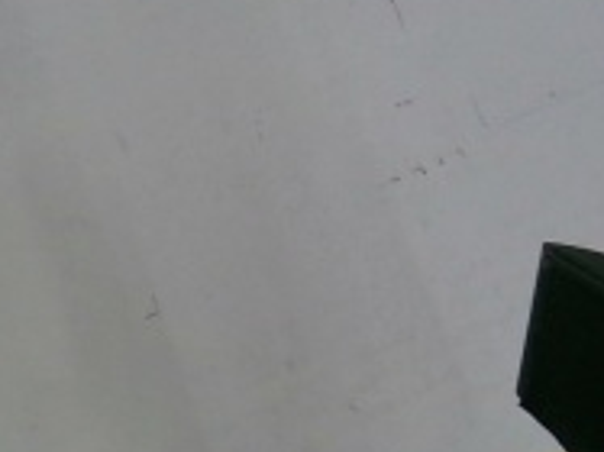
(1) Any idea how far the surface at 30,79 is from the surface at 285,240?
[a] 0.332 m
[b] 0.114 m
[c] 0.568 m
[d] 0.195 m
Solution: [b]
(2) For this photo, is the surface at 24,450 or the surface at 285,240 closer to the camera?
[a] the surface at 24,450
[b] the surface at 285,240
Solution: [a]
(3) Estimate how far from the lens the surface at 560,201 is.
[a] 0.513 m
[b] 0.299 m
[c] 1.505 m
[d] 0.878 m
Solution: [b]
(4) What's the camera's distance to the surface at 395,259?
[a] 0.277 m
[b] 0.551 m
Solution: [a]
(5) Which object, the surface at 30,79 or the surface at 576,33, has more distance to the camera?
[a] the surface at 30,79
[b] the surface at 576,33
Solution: [b]
